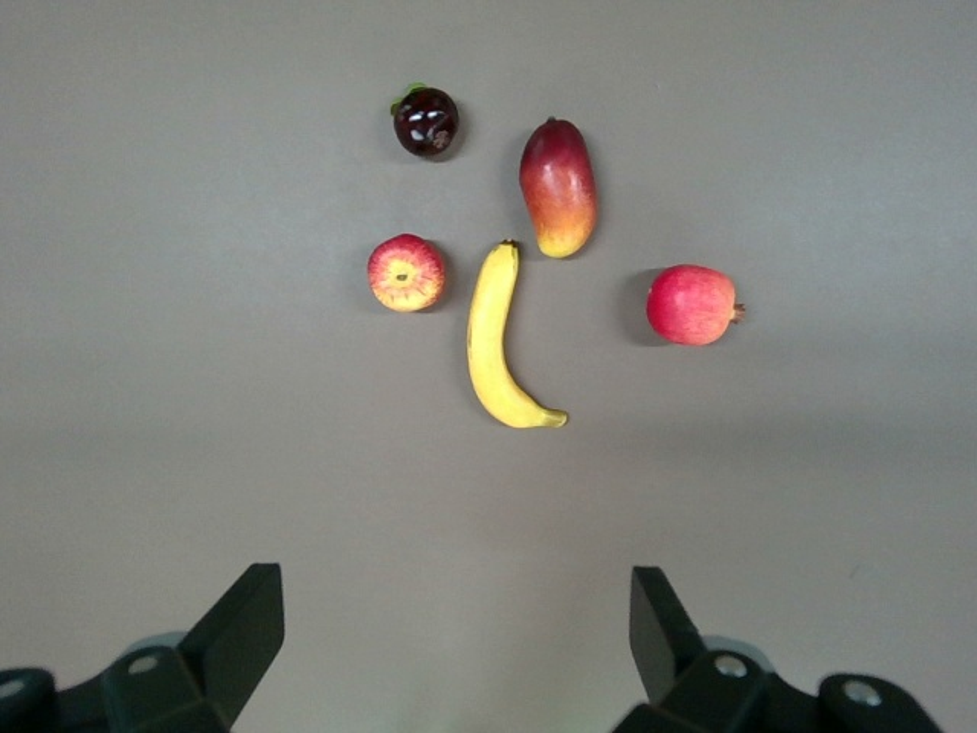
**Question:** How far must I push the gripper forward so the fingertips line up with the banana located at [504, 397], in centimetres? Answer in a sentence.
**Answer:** The fingertips would draw level with the banana located at [504, 397] after a forward move of 42.3 centimetres.

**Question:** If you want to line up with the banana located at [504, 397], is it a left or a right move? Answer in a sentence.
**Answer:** In the photo, the banana located at [504, 397] is found to the right of the gripper.

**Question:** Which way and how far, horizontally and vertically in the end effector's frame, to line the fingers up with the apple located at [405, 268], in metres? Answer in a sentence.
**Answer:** To line the gripper up with the apple located at [405, 268] in its own frame, it should move 0.071 metres to the left and 0.125 metres up.

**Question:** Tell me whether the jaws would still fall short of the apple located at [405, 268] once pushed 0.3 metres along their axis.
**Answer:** yes

